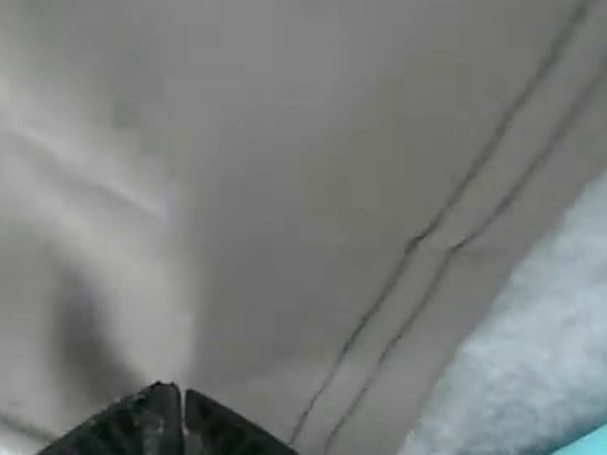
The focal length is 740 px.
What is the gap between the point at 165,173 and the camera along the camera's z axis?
0.400 feet

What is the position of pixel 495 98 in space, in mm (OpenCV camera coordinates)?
(29, -19, 117)

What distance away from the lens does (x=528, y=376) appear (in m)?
0.148

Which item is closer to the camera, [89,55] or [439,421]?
[89,55]

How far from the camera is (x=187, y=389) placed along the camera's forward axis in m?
0.143

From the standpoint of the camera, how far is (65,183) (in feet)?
0.413

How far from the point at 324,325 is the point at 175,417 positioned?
3.2 centimetres

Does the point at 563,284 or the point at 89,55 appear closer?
the point at 89,55

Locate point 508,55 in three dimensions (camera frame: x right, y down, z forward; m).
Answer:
(0.029, -0.025, 0.113)

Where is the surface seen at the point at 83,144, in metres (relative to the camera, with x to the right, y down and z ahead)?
(-0.036, -0.014, 0.122)

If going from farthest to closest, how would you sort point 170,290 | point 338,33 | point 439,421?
1. point 439,421
2. point 170,290
3. point 338,33

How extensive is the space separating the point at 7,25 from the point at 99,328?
5.7cm

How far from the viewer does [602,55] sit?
0.113 meters

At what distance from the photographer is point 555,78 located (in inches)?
4.53

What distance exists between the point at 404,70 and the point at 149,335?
0.217 ft

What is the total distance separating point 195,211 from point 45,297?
0.036 m

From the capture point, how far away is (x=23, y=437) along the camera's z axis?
0.498ft

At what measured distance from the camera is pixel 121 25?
0.112 m

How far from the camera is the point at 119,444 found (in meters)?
0.111

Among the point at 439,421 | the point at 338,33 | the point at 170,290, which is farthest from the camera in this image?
the point at 439,421
